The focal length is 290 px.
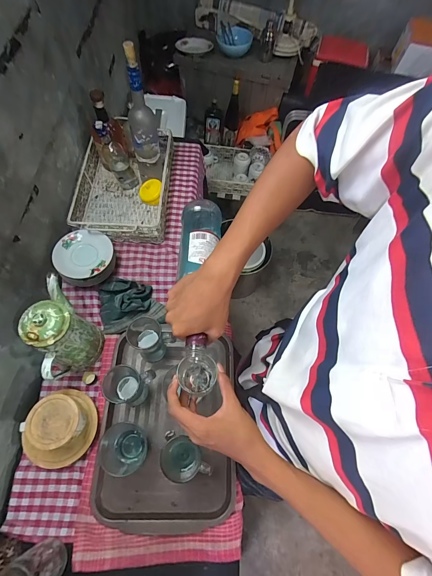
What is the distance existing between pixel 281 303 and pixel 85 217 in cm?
115.5

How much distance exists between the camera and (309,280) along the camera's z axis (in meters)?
1.743

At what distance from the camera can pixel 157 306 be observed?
0.787m

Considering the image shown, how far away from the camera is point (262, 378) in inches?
19.00

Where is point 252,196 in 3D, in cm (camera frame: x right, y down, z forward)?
(4.9, -12.1, 37.8)

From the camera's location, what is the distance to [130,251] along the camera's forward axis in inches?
33.07

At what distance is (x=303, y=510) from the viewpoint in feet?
1.087

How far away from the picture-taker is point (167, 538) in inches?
23.02

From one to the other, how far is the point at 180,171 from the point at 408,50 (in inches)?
52.10

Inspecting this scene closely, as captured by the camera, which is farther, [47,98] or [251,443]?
[47,98]

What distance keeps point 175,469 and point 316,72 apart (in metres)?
1.887

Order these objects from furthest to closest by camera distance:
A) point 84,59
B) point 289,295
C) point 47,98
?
1. point 289,295
2. point 84,59
3. point 47,98

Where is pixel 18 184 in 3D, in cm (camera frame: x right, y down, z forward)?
(-43.4, -22.7, 62.7)

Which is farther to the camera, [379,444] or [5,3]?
[5,3]

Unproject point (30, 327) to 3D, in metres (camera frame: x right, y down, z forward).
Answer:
(-0.360, 0.076, 0.553)

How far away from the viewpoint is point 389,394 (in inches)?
8.39

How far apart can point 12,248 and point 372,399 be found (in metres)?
0.702

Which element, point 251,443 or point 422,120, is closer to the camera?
point 422,120

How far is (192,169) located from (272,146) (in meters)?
0.738

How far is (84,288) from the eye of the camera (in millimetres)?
790

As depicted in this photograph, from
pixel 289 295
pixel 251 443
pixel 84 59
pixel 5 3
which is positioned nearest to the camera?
pixel 251 443

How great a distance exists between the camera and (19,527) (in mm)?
581

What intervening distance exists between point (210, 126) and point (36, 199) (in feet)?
3.640
